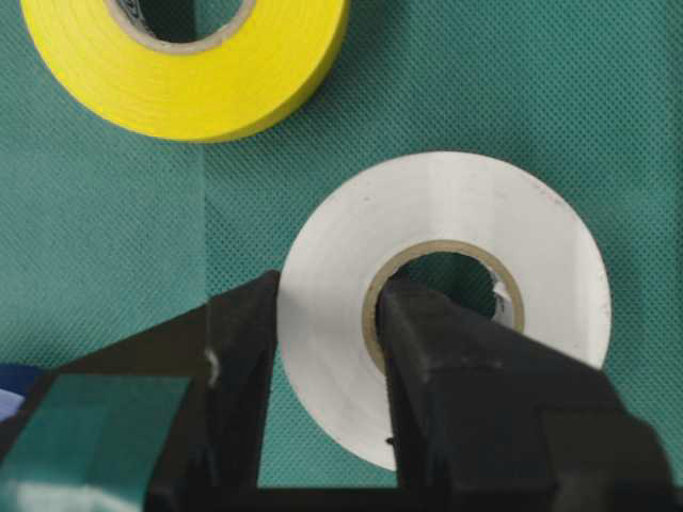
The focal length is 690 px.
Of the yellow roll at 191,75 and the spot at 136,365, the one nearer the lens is the spot at 136,365.
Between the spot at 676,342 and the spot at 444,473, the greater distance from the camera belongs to the spot at 676,342.
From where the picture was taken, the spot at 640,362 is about 175 mm away.
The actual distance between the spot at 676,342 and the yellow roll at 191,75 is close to 135 mm.
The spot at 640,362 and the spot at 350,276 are 80 mm apart.
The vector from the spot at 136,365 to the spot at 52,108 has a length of 110 mm.
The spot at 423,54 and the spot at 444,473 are 117 mm apart.
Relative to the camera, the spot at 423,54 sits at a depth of 170 mm.
